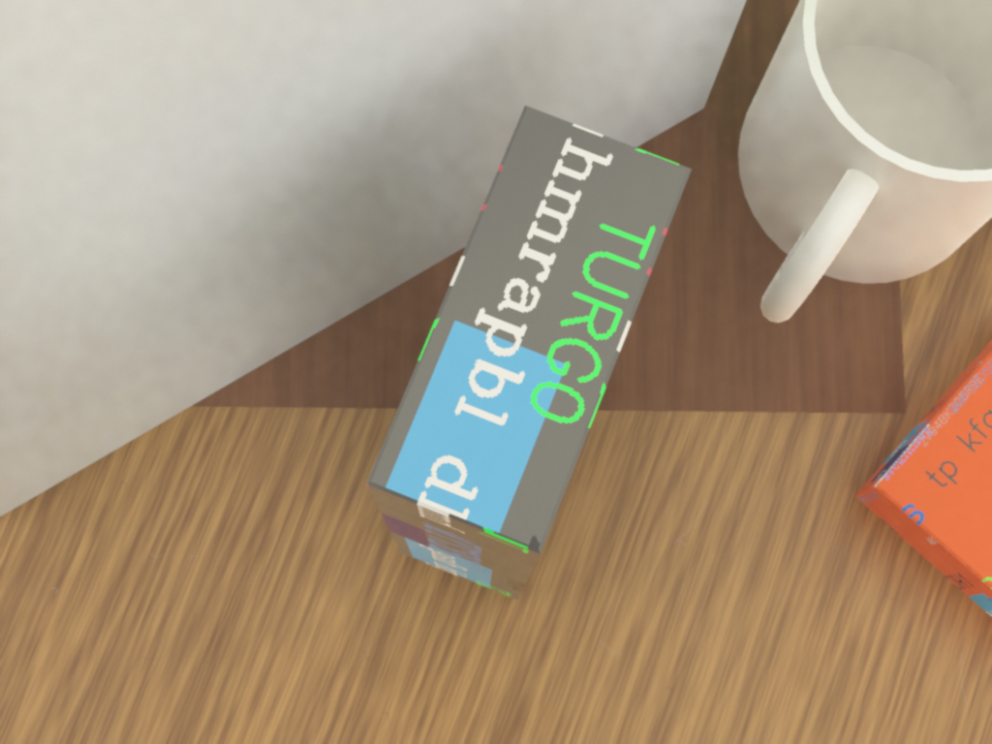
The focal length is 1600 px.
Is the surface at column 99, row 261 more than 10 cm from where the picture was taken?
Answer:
Yep
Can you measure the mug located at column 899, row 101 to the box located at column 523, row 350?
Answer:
Roughly 24.2 cm
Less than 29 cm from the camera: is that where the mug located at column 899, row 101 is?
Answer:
Nope
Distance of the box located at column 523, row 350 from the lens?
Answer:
Roughly 33.9 cm
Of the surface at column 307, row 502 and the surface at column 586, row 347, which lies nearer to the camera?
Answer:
The surface at column 586, row 347
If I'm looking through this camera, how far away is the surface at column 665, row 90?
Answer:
Roughly 48.5 cm
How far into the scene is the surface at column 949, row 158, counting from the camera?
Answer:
Roughly 52.4 cm
